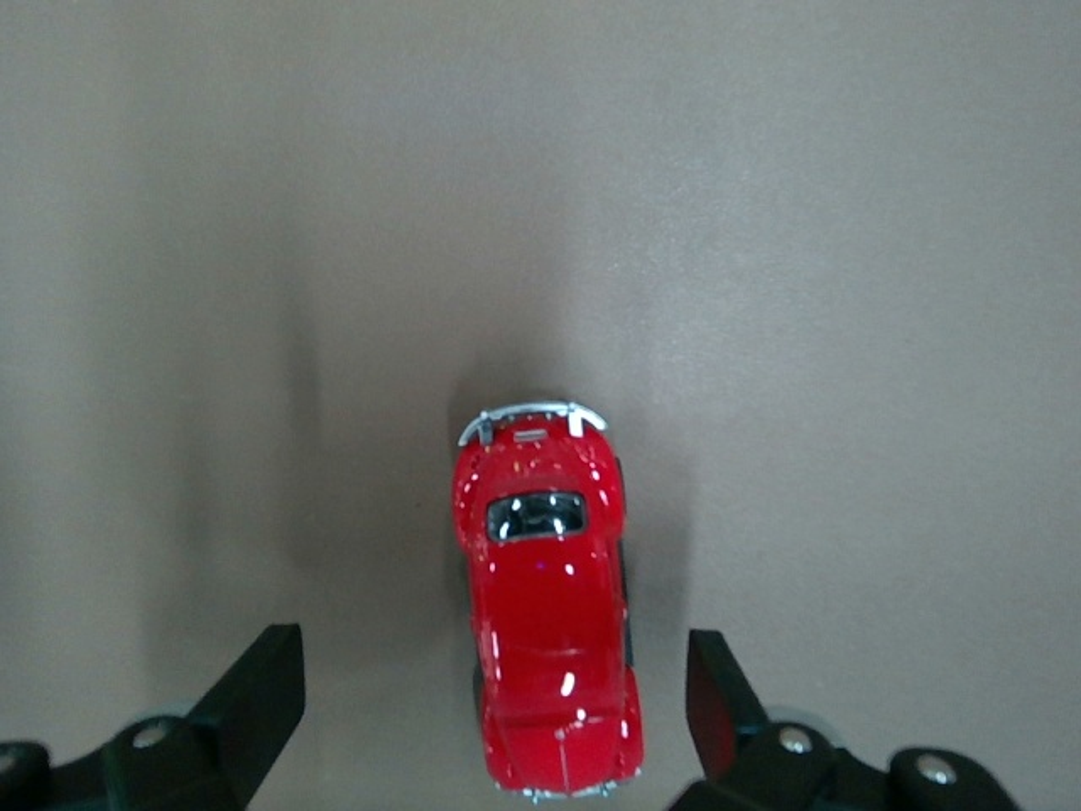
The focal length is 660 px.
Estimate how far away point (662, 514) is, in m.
0.193
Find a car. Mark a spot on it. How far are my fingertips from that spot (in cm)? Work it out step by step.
Where the fingertips would meet: pixel (501, 646), depth: about 16.4 cm
Car: pixel (537, 506), depth: about 16.1 cm
Ahead = object depth - fingertip depth = 16.1 - 16.4 = -0.3 cm
Right of the fingertips: about 0.9 cm
Down from the fingertips: about -3.6 cm
Distance = sqrt(ahead^2 + right^2 + down^2) = sqrt((-0.3)^2 + 0.9^2 + (-3.6)^2) = 3.7 cm
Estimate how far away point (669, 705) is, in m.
0.202
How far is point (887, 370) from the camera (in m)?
0.187
